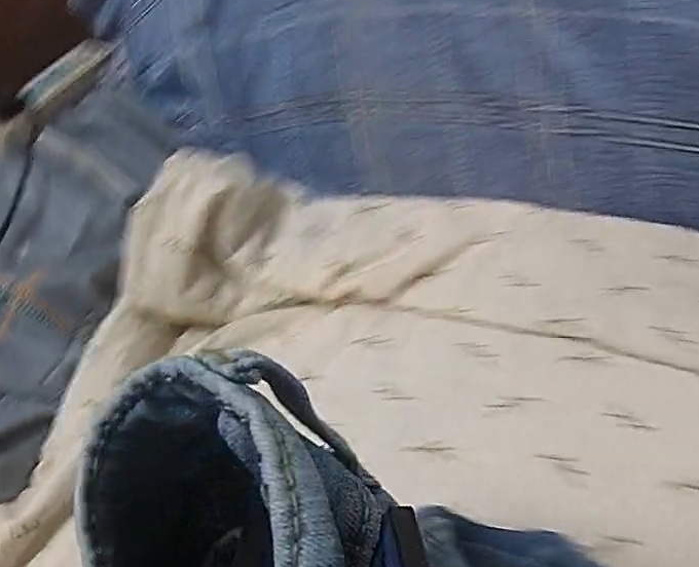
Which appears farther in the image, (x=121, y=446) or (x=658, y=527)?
(x=658, y=527)

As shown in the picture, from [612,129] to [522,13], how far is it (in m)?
0.100

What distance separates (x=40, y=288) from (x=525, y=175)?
373 millimetres

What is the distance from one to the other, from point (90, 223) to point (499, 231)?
13.00 inches

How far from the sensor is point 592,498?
0.280 metres

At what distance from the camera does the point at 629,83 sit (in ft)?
1.239

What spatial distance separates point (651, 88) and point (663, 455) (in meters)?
0.235

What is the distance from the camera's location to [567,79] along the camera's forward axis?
15.70 inches

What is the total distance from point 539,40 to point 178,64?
0.323 meters

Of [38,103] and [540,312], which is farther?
[38,103]

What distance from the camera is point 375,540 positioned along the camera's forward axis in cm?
11.0

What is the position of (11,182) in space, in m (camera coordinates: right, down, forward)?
(-0.310, -0.101, 0.524)

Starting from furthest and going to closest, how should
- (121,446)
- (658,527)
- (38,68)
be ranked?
1. (38,68)
2. (658,527)
3. (121,446)

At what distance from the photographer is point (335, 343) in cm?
42.4

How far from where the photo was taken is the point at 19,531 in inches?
13.40

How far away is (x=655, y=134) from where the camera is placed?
38.0 centimetres

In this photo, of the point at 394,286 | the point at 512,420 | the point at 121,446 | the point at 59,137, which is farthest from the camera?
the point at 59,137

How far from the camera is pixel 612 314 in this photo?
1.181 ft

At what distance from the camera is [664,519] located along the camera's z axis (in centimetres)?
25.8

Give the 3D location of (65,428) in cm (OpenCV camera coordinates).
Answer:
(-20.1, 9.9, 40.7)

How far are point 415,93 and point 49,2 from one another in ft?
2.329

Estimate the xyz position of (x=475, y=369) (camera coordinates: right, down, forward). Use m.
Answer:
(0.075, 0.050, 0.369)

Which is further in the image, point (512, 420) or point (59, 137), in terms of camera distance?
point (59, 137)
